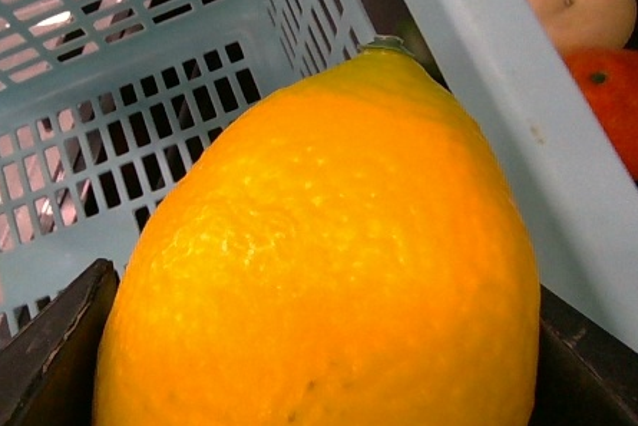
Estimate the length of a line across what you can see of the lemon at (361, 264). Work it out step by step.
Physical span ≈ 5.5 cm
Edges: (128, 264), (535, 264)
Apparent span = 535 - 128 = 407 px
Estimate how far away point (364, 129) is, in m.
0.07
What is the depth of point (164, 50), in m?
0.34
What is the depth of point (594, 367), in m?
0.07
